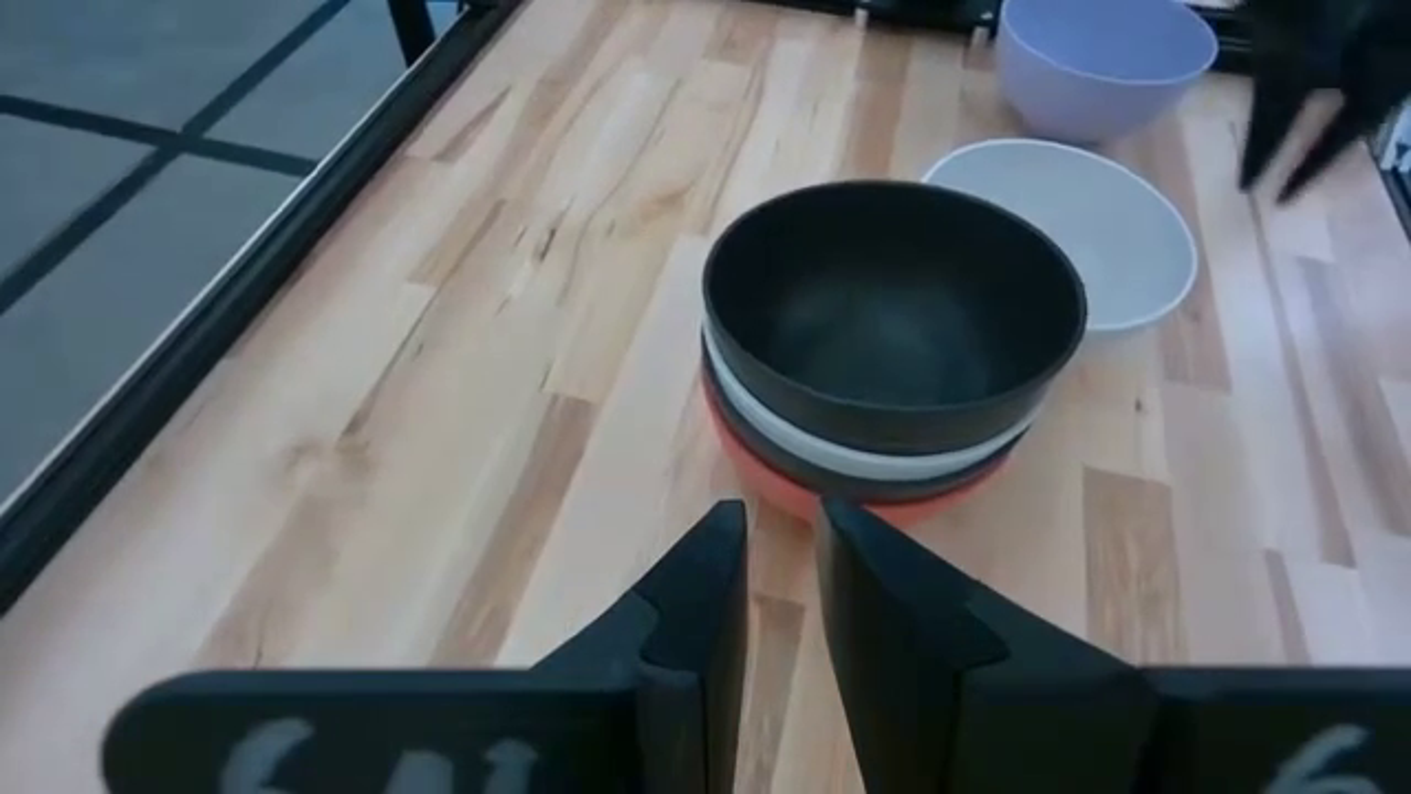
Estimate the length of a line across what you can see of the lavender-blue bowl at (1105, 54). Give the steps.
Real size ≈ 13.9 cm
Opposite edges: (999, 71), (1204, 71)
Size in pixels = 1204 - 999 = 205 px
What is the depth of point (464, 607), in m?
0.335
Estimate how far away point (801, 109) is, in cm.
57.2
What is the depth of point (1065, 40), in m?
0.575
